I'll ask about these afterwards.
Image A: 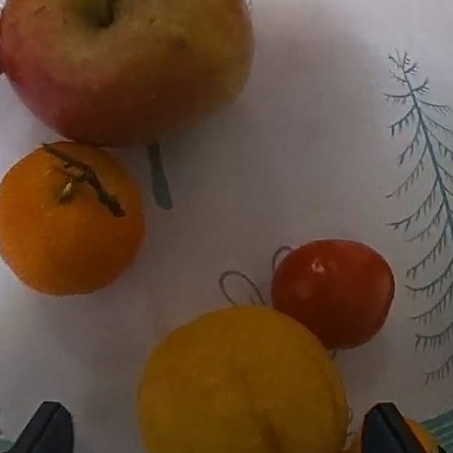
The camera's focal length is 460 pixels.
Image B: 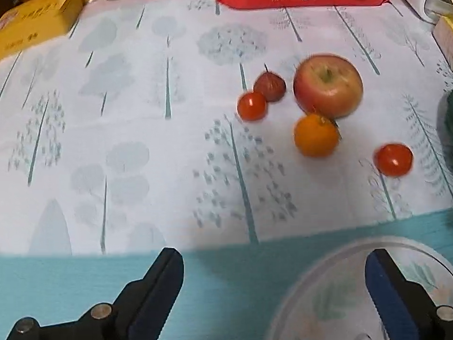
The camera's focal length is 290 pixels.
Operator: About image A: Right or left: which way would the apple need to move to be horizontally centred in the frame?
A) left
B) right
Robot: B)
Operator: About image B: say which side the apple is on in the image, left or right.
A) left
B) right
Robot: B)
